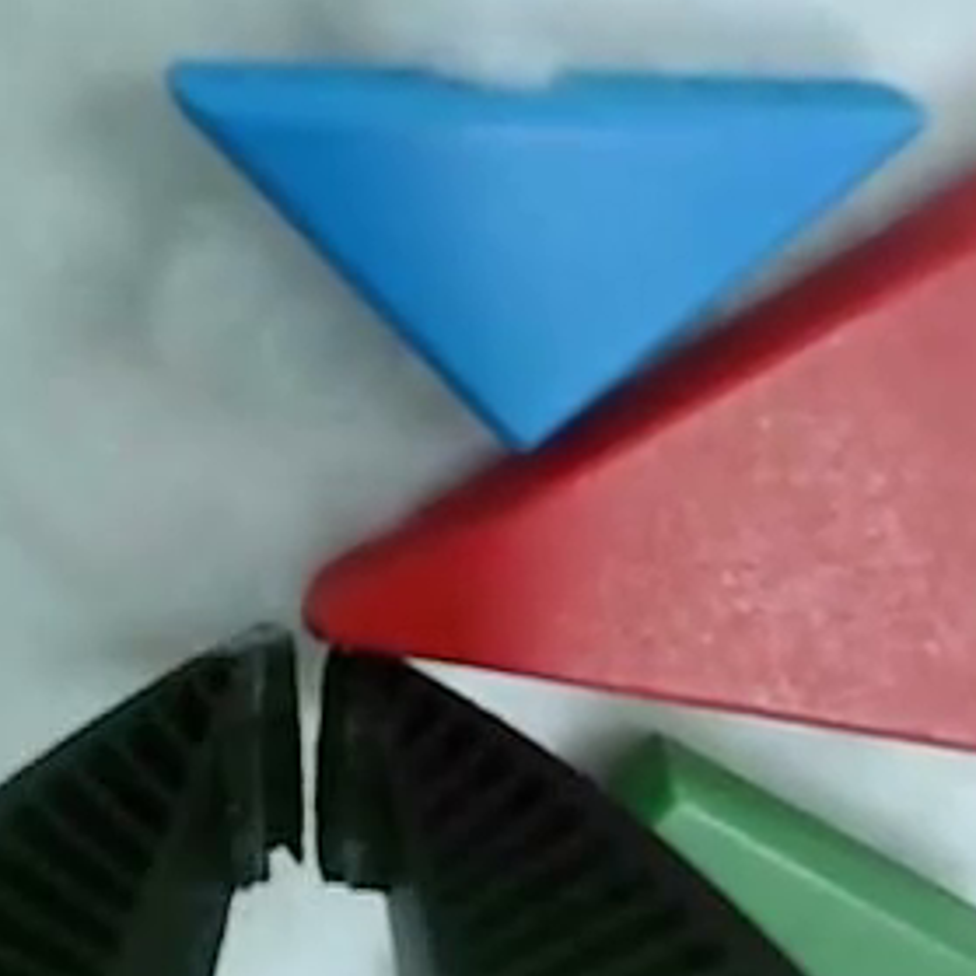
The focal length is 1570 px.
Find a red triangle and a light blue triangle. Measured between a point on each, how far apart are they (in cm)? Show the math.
Red triangle: pixel (953, 508), depth ≈ 11.1 cm
Light blue triangle: pixel (550, 211), depth ≈ 10.1 cm
Offset in the image plane ≈ 3.5 cm
Depth offset = 11.1 − 10.1 = 1.0 cm
Distance = √(offset in the image plane² + depth offset²) = √(3.5² + 1.0²) = 3.6 cm
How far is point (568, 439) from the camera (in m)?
0.113
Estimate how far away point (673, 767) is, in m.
0.123
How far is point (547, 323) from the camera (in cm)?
10.4
